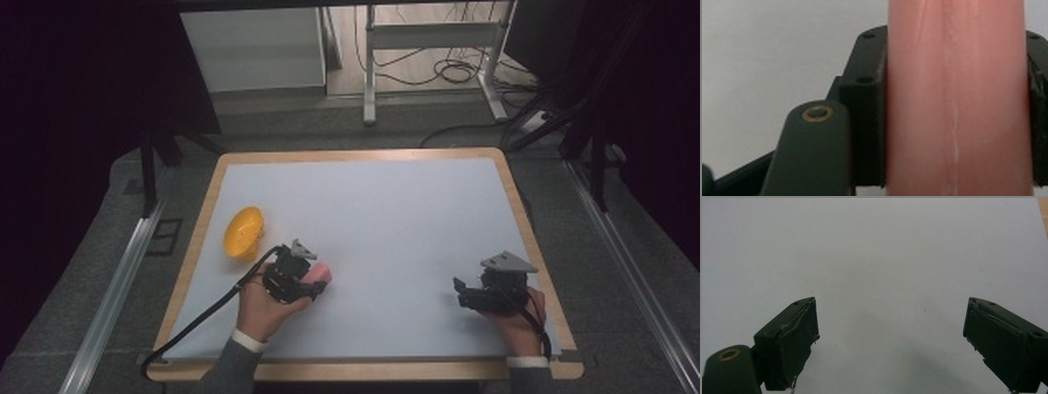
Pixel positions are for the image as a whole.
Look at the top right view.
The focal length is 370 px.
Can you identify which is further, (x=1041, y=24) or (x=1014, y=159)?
(x=1041, y=24)

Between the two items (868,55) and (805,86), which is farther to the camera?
(805,86)

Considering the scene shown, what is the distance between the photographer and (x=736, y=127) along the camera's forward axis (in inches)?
5.98

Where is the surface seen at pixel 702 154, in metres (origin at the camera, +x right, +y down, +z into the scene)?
(-0.064, 0.021, 0.151)

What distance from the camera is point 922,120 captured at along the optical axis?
3.00 inches

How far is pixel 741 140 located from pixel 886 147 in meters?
0.084

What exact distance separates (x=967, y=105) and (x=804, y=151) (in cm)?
3.2

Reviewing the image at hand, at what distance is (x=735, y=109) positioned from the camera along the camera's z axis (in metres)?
0.153

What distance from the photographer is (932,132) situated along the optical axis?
0.075 m

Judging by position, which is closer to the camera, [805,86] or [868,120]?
[868,120]

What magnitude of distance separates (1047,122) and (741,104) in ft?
0.388

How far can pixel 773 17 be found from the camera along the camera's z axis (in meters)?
0.158

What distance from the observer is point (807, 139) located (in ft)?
0.236

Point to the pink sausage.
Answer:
(956,73)

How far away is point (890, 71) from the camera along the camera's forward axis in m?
0.086

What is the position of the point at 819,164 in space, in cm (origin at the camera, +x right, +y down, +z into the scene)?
(-0.9, 1.1, 6.5)

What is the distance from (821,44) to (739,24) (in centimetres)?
3.5

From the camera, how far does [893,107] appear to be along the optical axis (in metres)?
0.083
